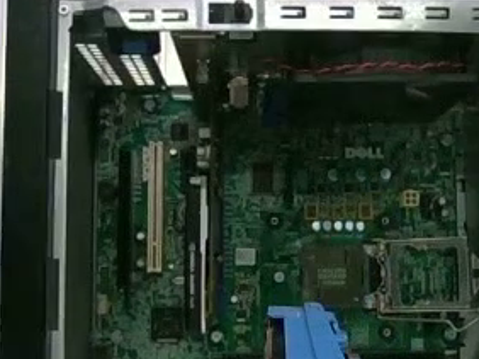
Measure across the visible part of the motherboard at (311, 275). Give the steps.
Real size ~ 24.8 cm
Edges: (98, 271), (475, 279)
Size in the image = sqrt((475 - 98)**2 + (279 - 271)**2) = 377 px
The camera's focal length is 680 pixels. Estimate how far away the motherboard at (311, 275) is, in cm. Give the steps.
Depth = focal length * real size / size in the image = 680 * 24.8 / 377 = 44.7 cm
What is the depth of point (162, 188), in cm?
44.8
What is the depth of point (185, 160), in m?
0.458
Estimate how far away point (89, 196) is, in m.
0.433
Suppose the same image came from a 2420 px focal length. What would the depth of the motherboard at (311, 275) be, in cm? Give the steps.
Depth = focal length * real size / size in the image = 2420 * 24.8 / 377 = 159.2 cm
